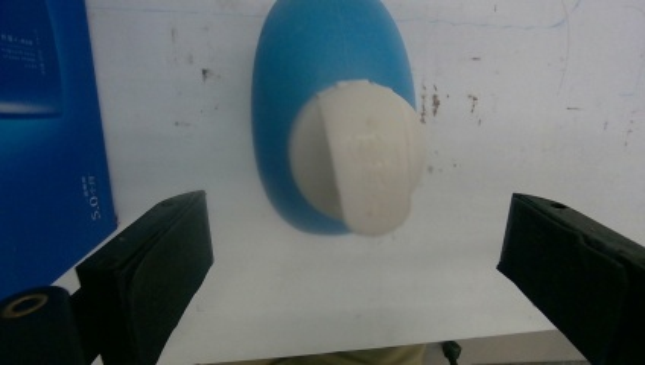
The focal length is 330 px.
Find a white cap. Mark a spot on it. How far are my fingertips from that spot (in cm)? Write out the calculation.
Where the fingertips would meet: pixel (350, 204), depth ≈ 11.4 cm
White cap: pixel (356, 148), depth ≈ 6.8 cm
Forward = object depth - fingertip depth = 6.8 - 11.4 = -4.6 cm
Right of the fingertips ≈ -0.3 cm
Down from the fingertips ≈ -1.5 cm
Straight-line distance = √(forward² + right² + down²) = √((-4.6)² + (-0.3)² + (-1.5)²) = 4.8 cm
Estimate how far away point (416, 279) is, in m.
0.314
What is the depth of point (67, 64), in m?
0.196
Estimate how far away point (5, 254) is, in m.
0.152
